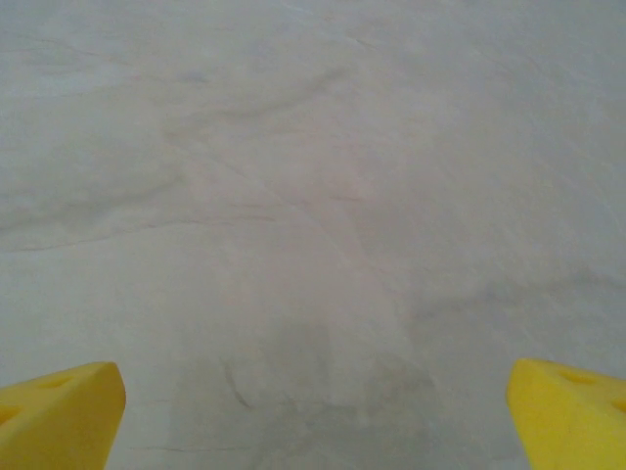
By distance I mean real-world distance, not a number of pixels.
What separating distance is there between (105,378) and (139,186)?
10.5 centimetres

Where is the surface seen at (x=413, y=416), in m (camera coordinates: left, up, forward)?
(-0.041, -0.070, 0.149)

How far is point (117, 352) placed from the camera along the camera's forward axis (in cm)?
15.1

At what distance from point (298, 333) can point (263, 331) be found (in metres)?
0.014

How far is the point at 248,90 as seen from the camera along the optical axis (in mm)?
186

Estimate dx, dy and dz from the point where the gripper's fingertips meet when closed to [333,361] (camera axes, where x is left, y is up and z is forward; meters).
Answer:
(-0.008, -0.015, 0.061)

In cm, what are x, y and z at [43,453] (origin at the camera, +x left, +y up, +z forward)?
(4.7, -3.9, 6.8)

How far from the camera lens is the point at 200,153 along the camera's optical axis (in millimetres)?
176

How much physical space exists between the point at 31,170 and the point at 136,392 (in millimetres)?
109

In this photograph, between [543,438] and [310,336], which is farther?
[310,336]

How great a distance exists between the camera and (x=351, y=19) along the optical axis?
20.1 centimetres

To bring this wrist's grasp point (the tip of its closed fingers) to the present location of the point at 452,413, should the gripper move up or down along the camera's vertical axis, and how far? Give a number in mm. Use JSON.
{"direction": "down", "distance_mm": 34}

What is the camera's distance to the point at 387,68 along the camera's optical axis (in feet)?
0.634

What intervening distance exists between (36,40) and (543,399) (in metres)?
0.252

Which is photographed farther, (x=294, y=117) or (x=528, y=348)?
(x=294, y=117)

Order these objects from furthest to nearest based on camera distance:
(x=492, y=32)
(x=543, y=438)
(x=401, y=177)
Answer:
(x=492, y=32), (x=401, y=177), (x=543, y=438)

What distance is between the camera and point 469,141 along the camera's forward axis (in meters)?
0.184

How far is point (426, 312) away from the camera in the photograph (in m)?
0.161

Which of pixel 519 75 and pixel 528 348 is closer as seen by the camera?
pixel 528 348

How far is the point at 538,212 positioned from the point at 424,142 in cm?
6.1

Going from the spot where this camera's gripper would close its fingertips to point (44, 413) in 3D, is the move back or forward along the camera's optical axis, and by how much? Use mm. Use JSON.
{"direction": "back", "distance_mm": 25}

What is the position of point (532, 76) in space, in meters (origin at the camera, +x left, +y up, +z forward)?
(-0.115, 0.082, 0.195)

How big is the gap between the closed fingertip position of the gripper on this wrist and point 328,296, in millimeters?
69

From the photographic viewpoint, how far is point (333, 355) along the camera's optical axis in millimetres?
154

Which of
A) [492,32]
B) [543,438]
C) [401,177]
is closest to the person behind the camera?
[543,438]

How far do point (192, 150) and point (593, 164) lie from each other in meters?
0.189

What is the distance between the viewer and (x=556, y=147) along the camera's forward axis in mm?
184
